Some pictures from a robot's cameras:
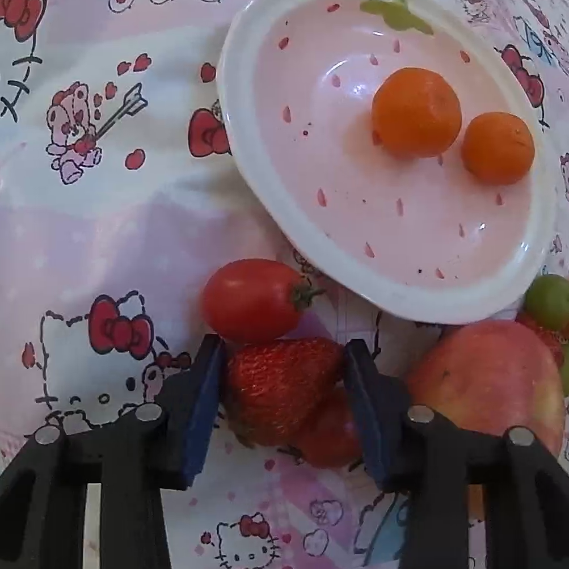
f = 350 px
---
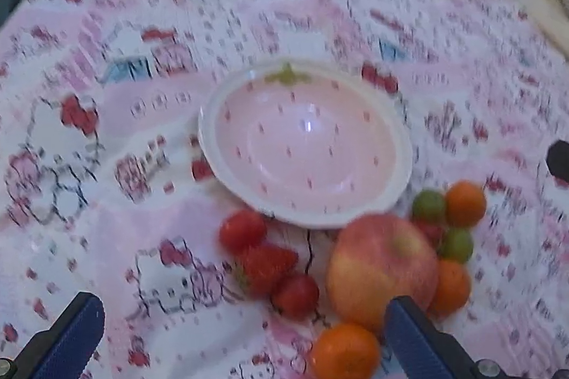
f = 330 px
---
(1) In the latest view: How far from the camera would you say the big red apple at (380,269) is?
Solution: That's 180 mm.
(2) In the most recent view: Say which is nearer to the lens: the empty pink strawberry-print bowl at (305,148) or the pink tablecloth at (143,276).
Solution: Pretty sure it's the pink tablecloth.
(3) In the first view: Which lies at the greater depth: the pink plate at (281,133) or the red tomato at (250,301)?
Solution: The pink plate is the farther one.
